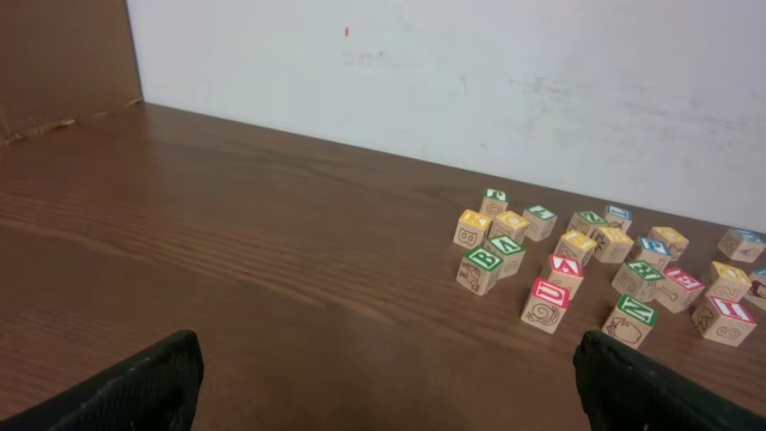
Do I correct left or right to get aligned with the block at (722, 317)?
Right

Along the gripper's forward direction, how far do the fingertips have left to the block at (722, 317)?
20.1 centimeters

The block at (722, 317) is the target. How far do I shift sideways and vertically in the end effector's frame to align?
30.3 centimeters right, then 16.2 centimeters down

